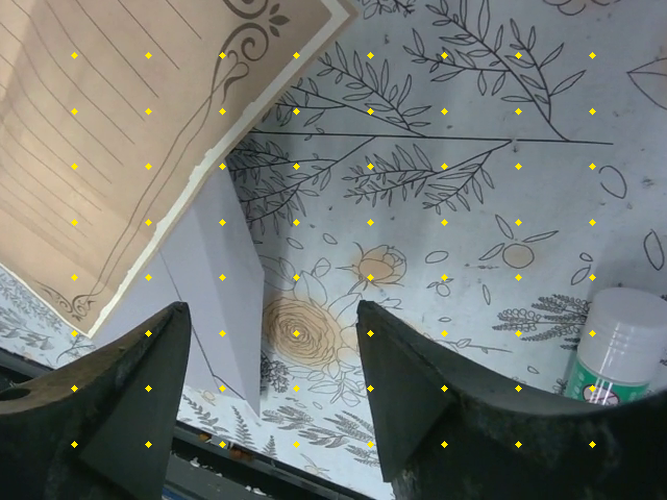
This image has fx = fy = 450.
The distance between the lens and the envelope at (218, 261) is twenty-one centimetres.
